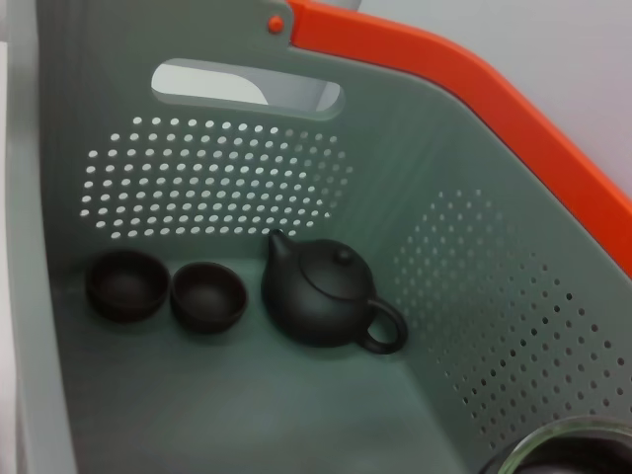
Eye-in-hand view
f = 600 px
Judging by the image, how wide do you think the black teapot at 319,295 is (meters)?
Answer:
0.084 m
